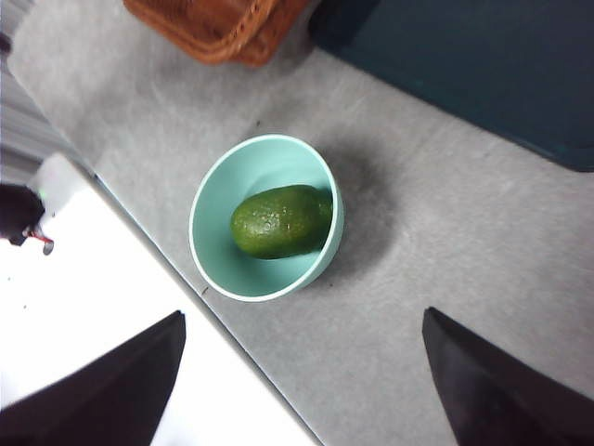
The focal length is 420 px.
the bowl at pixel (215, 244) camera distance	32 cm
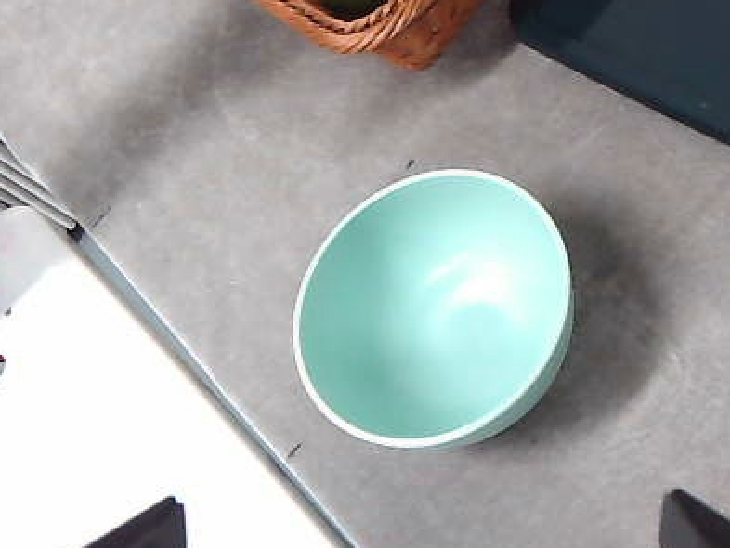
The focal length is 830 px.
point (244, 99) camera distance	52 cm
